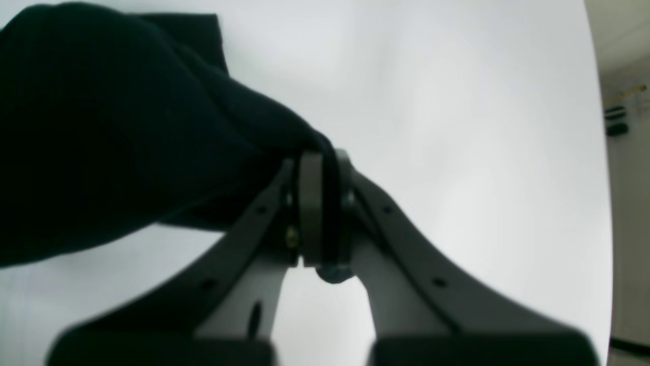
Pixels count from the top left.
What distance is there between the spot at pixel <111, 266> and the spot at pixel <407, 298>? I need it in mm.
266mm
What distance is there between the spot at pixel <459, 155> and the spot at pixel <87, 272>? I need it in mm.
386mm
What distance is there between the spot at pixel <504, 285> and the spot at pixel <374, 133>? I need it in mm.
241mm
